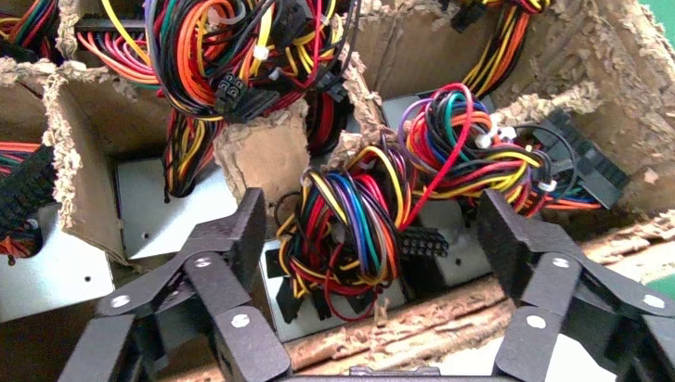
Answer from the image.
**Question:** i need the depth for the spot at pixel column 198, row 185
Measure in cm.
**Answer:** 27.1cm

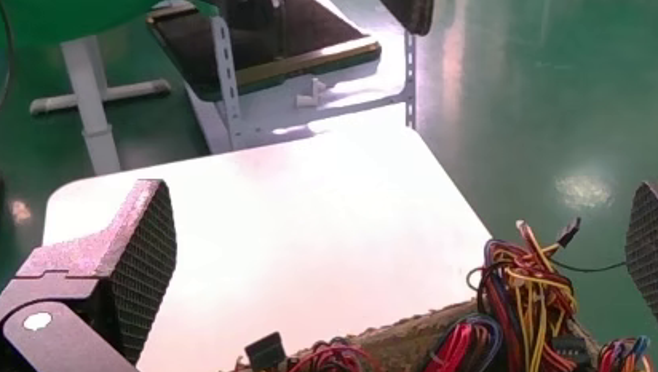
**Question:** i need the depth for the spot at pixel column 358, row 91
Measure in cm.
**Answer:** 180.4cm

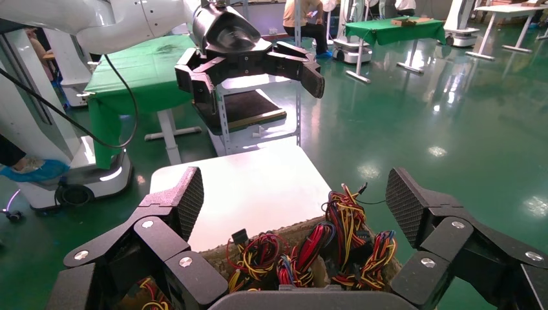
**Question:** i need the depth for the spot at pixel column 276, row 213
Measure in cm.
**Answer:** 81.1cm

